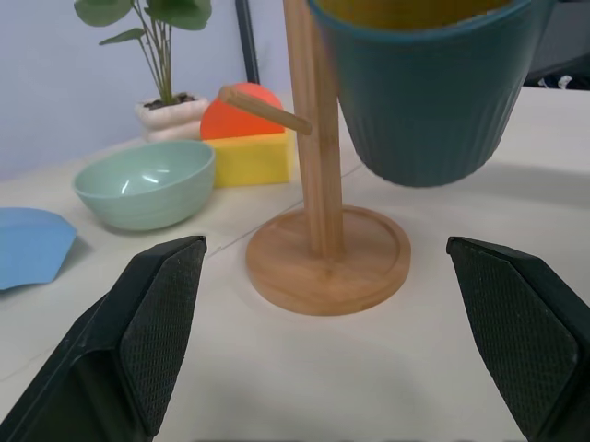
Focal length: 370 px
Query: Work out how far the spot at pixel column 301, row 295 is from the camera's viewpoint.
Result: ~9.7 in
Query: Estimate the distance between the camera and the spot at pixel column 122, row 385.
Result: ~2.4 in
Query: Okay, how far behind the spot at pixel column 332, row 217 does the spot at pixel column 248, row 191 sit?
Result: ~5.9 in
